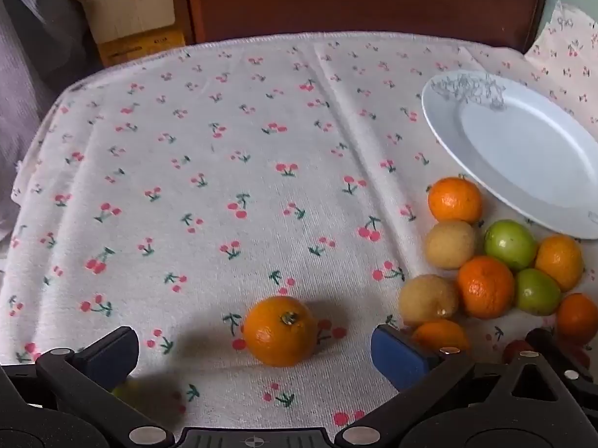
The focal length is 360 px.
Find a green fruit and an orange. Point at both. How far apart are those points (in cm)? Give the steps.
Green fruit: at (508, 242), depth ≈ 16.1 cm
Orange: at (278, 330), depth ≈ 14.2 cm
Difference in the image plane ≈ 13.1 cm
Depth difference = 16.1 − 14.2 = 1.9 cm
Straight-line distance = √(difference in the image plane² + depth difference²) = √(13.1² + 1.9²) = 13.2 cm
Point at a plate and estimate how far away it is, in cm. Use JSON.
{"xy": [508, 136], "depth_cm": 23.9}
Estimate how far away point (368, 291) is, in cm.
17.5
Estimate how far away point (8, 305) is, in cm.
17.4
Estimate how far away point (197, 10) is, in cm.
30.9
